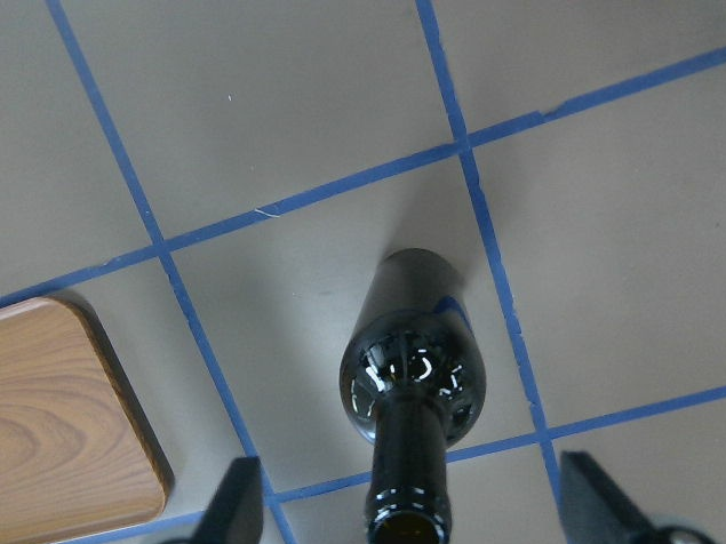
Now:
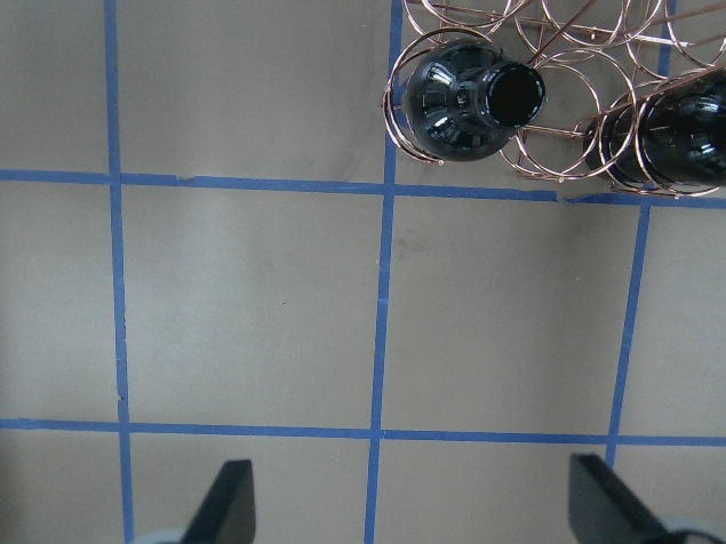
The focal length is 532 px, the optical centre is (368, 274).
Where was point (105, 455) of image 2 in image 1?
[529, 472]
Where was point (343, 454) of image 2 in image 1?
out of view
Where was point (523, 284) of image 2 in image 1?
out of view
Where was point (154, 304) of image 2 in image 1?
[547, 281]
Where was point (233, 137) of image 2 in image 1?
[602, 31]
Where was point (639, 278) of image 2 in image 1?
out of view
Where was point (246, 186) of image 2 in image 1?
[634, 90]
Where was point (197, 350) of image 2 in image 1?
[613, 320]
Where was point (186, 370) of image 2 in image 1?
[606, 348]
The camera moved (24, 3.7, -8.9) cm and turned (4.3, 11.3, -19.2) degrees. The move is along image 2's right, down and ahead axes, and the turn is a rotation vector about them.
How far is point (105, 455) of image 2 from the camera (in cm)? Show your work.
In image 1: (529, 472)
Lens distortion: small
Without the rotation = (529, 472) rotated by (-4.3, -11.3, 19.2) degrees = (345, 538)
Shift in x = 345 - 105 = 240 px
Pixels from centre = 345 - 368 = -23 px
Depth = (focal length * move right - pixels from centre * move ahead) / shift = (532 * 24 - (-23) * (-8.9)) / 240 = (12768 - 204.7) / 240 = 12563.3 / 240 = 52.3 cm
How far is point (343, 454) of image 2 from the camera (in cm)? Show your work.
In image 1: out of view, so can't triangulate
Depth by eye ~ 52.8 cm
